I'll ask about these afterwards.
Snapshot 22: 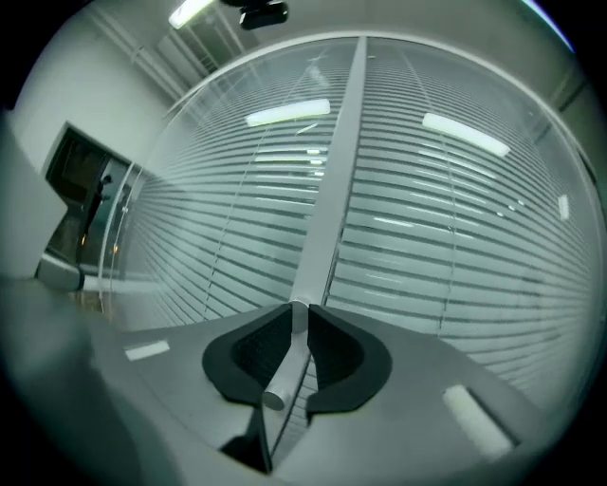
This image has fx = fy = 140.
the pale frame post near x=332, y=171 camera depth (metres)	0.184
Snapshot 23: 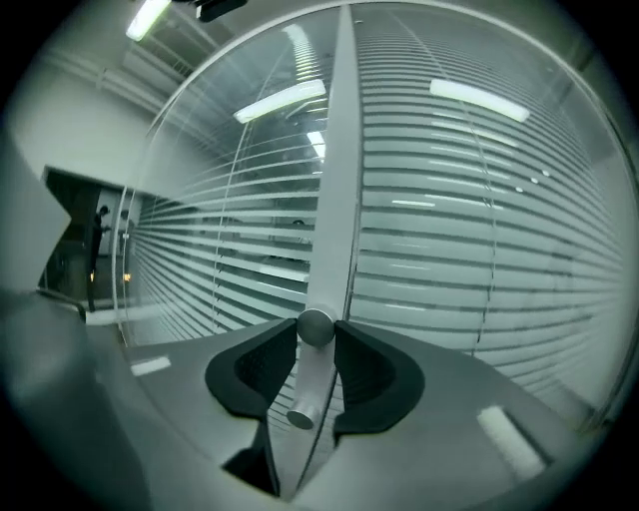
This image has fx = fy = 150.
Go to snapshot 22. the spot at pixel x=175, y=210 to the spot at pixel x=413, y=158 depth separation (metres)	0.140
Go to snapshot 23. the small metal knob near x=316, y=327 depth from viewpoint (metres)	0.107
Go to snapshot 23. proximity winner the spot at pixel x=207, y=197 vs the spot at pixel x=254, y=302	spot at pixel x=254, y=302
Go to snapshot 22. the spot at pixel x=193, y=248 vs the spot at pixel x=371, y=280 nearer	spot at pixel x=371, y=280
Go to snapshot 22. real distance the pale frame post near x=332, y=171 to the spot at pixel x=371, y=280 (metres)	0.151
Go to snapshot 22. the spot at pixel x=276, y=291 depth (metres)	0.193
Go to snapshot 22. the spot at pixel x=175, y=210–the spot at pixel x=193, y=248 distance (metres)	0.163
